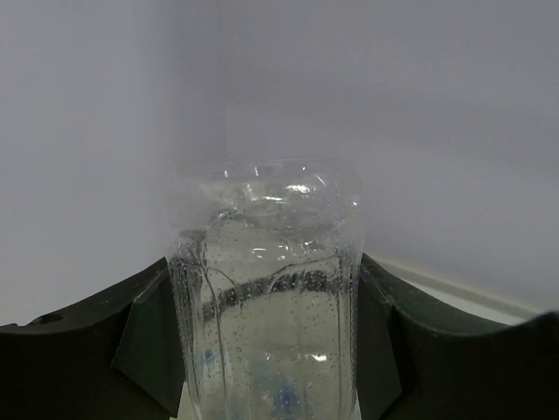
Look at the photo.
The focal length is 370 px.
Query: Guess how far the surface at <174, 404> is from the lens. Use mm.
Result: 105
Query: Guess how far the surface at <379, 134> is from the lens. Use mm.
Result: 539
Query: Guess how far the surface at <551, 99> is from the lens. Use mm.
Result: 428
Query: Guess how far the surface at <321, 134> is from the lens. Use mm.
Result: 577
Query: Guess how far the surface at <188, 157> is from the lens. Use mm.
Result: 574
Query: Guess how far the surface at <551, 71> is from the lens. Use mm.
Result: 414
